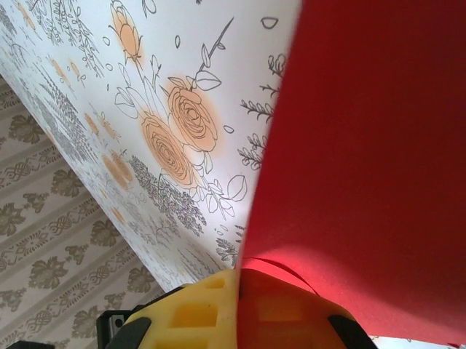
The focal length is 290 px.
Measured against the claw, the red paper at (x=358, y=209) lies right.
